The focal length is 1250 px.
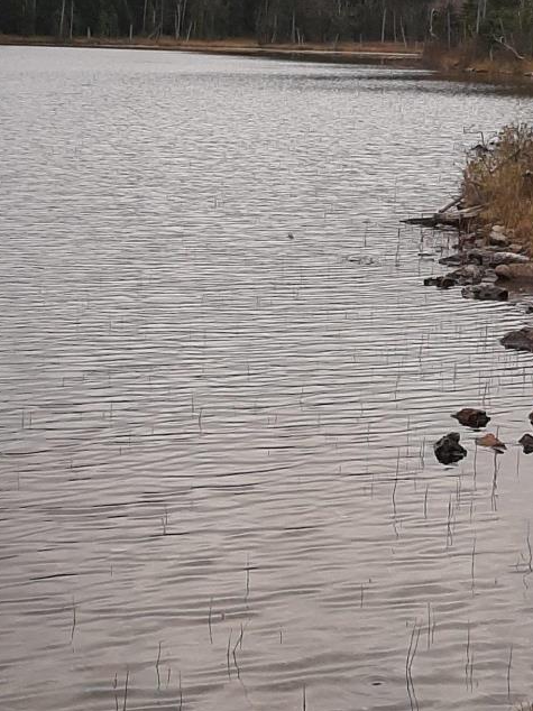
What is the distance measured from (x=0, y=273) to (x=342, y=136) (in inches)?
1231

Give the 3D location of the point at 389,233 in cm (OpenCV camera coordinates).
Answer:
(270, -267, 2732)

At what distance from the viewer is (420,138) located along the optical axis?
49.5 metres

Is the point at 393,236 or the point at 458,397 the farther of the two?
the point at 393,236

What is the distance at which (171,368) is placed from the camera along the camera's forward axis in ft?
51.5

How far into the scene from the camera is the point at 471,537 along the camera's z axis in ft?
35.5

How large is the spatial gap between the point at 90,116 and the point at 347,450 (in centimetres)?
4739

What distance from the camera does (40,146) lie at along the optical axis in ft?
142

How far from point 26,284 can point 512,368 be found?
8.19m

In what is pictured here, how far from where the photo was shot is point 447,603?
9.51 metres

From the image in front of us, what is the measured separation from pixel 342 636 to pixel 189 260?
1481cm

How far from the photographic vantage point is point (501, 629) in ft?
29.8

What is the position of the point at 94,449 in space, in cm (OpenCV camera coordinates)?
(-171, 92, 1264)

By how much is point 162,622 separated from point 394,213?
22.4 metres

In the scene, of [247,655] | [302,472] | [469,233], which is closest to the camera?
[247,655]

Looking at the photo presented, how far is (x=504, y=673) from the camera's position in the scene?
8484mm

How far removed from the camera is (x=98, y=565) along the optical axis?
990 cm

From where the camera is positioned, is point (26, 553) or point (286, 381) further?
point (286, 381)

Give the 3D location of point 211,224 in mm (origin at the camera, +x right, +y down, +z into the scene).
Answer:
(-1216, -2888, 27587)

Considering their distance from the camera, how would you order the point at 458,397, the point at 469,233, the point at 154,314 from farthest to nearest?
the point at 469,233 > the point at 154,314 > the point at 458,397

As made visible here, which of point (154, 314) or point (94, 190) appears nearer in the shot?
point (154, 314)

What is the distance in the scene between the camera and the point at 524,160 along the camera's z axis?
91.6 feet

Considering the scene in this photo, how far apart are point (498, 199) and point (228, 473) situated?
16840mm
